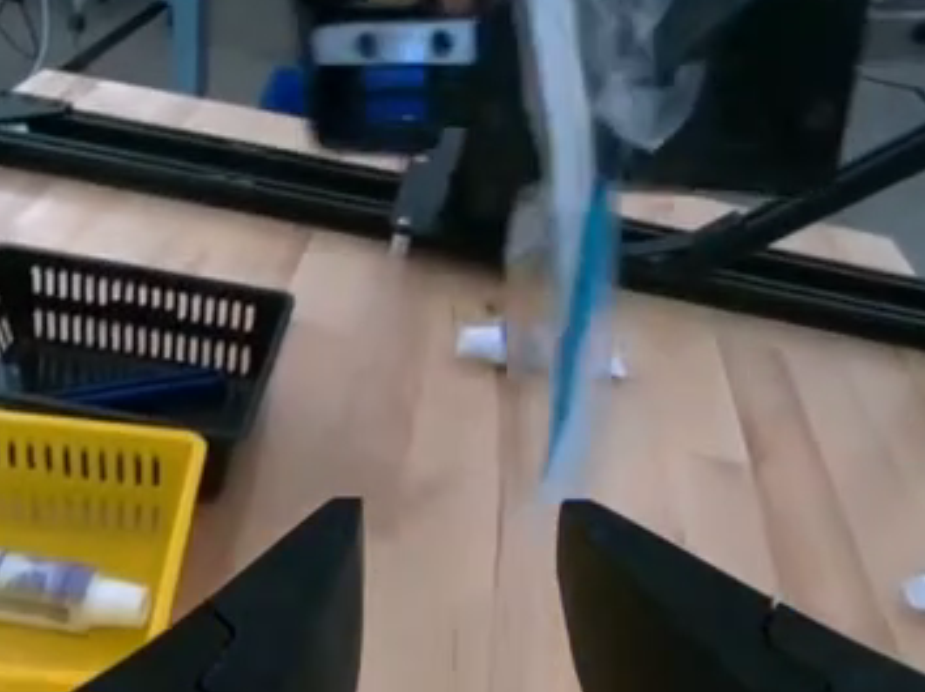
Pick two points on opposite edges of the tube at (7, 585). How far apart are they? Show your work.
Actual size ~ 2.5 cm
Edge pixels: (3, 620), (11, 553)
Size in the image = sqrt((11 - 3)**2 + (620 - 553)**2) = 67 px
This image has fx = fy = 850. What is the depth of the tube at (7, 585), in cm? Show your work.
Depth = focal length * actual size / size in the image = 850 * 2.5 / 67 = 31.7 cm
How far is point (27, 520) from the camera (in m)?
0.352
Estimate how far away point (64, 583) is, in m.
0.309
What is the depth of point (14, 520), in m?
0.351
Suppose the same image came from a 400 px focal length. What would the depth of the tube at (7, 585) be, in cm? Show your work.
Depth = focal length * actual size / size in the image = 400 * 2.5 / 67 = 14.9 cm
